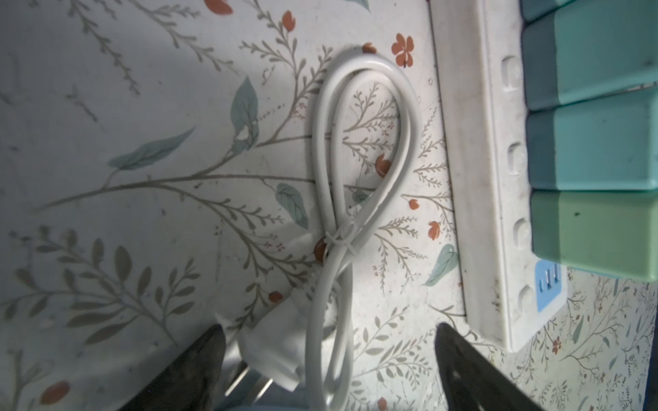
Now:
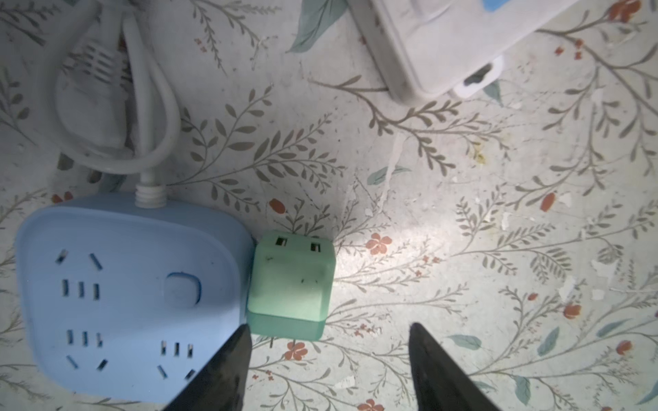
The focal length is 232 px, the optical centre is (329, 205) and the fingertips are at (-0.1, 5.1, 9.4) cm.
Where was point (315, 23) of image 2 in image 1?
[441, 270]
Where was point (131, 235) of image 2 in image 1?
out of view
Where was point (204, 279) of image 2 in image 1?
out of view
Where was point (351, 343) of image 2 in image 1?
out of view
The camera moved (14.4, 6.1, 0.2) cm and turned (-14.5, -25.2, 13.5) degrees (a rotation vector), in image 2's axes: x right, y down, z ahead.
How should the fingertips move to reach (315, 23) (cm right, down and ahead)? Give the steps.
In image 1: (441, 270)
Lens distortion: small
With the camera's turn undone = (441, 270) rotated by (14.5, 25.2, -13.5) degrees = (619, 170)
Disparity in x = 619 − 315 = 304 px
Pixels from centre = 619 − 329 = 290 px
Depth = (focal length × move right − pixels from centre × move ahead) ÷ disparity = (232 × 14.4 − 290 × 0.2) ÷ 304 = (3340.8 − 58) ÷ 304 = 3282.8 ÷ 304 = 10.8 cm
Right of the camera ≈ -0.6 cm
Down from the camera ≈ -8.0 cm
From the fingertips = (right, down, depth) − fingertips = (-0.6, -8.0, 10.8) − (-0.1, 5.1, 9.4) = (-0.5, -13.1, 1.4) cm
Would the fingertips close on that exact spot? no
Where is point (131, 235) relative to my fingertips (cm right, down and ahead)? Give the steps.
In image 1: out of view, so can't triangulate
Estimated depth ≈ 9.9 cm
Right of the camera = (x − centre x) × depth ÷ focal length = (131 − 329) × 9.9 ÷ 232 = -8.4 cm
Down from the camera = (y − centre y) × depth ÷ focal length = (235 − 205) × 9.9 ÷ 232 = 1.3 cm
From the fingertips = (right, down, depth) − fingertips = (-8.4, 1.3, 9.9) − (-0.1, 5.1, 9.4) = (-8.3, -3.8, 0.5) cm
Would the fingertips close on that exact spot? no
